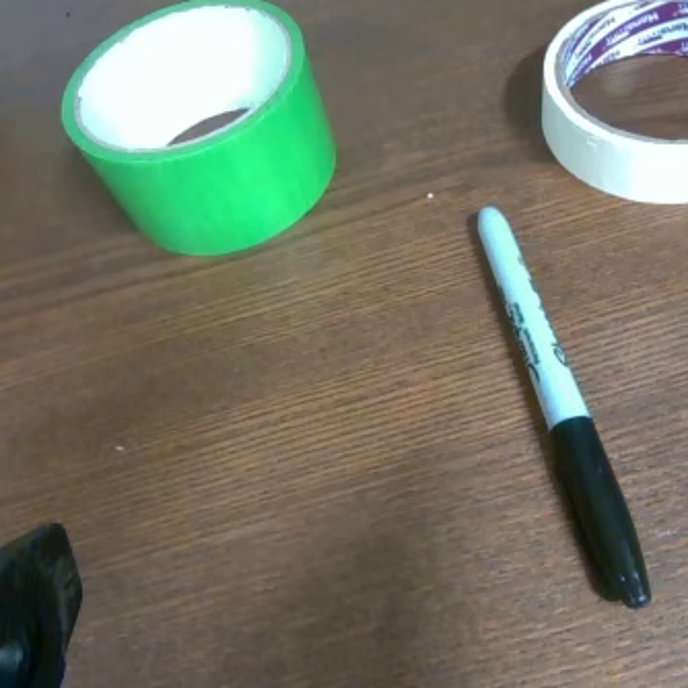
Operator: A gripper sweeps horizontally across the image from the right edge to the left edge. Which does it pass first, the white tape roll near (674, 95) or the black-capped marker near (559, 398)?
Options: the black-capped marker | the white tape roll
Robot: the white tape roll
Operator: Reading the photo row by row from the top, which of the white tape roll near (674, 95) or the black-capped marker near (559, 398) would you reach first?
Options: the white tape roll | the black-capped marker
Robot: the white tape roll
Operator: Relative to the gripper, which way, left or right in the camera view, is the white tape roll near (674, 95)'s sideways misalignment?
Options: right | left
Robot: right
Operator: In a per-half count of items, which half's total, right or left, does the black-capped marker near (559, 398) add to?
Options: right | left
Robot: right
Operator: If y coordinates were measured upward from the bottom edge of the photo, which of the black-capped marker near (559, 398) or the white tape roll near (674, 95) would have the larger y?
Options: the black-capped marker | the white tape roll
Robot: the white tape roll
